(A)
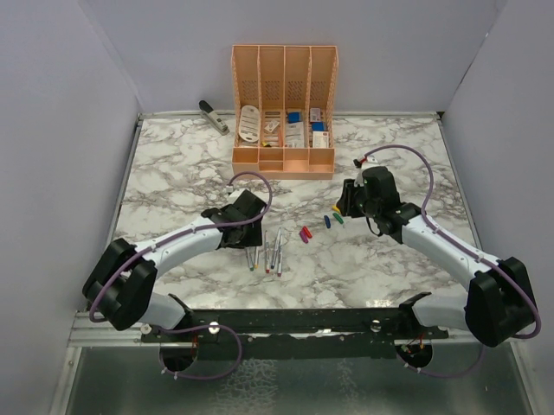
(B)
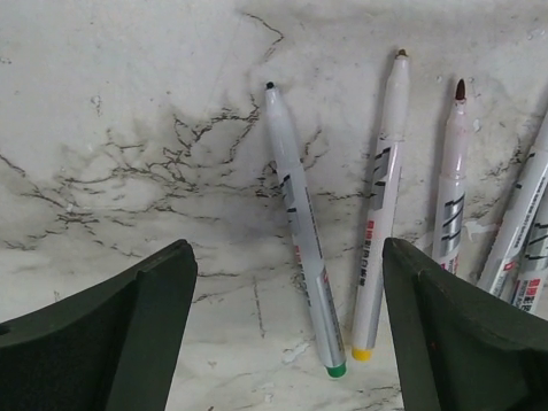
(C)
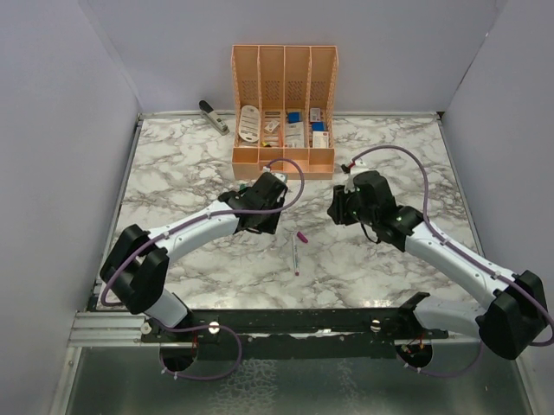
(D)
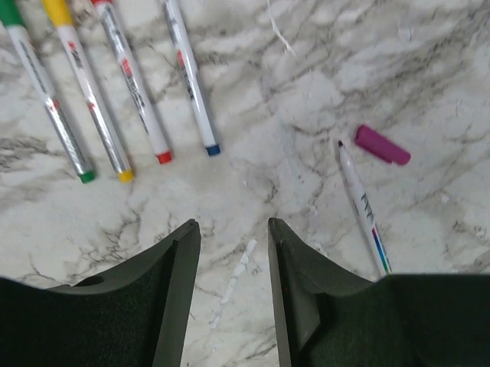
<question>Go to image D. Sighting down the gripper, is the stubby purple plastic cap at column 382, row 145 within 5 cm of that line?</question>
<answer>Nope.</answer>
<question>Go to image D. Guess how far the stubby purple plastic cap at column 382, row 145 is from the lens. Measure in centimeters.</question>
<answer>20.3 cm.</answer>
